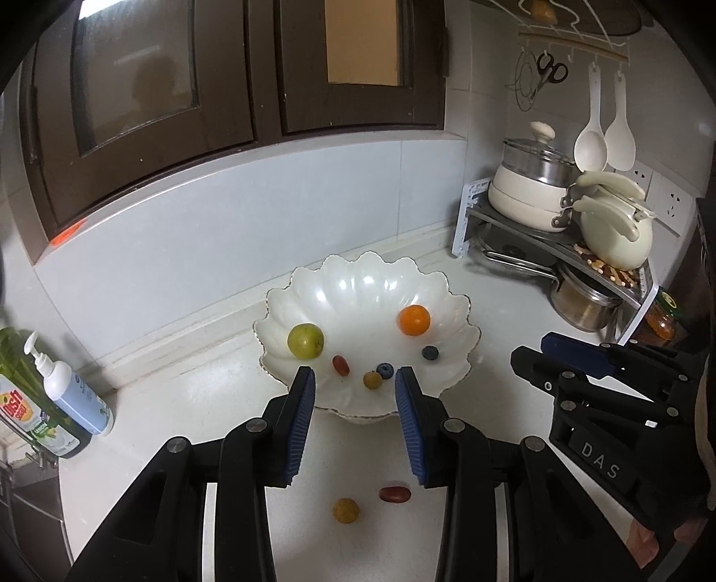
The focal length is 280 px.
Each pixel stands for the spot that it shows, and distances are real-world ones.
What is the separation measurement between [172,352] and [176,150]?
0.986 feet

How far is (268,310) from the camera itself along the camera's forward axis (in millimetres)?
362

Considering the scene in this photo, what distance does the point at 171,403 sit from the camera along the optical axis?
12.29 inches

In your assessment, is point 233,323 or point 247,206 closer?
point 247,206

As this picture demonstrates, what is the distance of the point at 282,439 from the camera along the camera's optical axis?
0.074m

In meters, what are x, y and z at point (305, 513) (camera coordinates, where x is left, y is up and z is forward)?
(0.051, -0.217, 0.221)

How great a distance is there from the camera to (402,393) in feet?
0.331

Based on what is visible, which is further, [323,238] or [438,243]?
[438,243]

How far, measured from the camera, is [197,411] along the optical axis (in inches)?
12.09

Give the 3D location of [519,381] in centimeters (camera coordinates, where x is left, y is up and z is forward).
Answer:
(-23.4, -11.1, 33.0)

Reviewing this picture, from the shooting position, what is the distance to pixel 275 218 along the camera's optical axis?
0.360 meters

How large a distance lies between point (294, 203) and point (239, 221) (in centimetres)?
8.1

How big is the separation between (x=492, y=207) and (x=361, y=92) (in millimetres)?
315

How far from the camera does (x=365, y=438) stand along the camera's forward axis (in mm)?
289

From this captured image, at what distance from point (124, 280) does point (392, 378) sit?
382 millimetres

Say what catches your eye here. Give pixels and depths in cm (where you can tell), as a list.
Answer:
- red grape (394, 494): 22.6 cm
- small yellow fruit (345, 511): 20.8 cm
- corner rack (560, 233): 38.3 cm
- yellowish grape (372, 379): 32.2 cm
- kettle (618, 242)
- white scalloped bowl (358, 278): 44.5 cm

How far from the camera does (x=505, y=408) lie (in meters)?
0.303

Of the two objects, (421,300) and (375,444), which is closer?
(375,444)
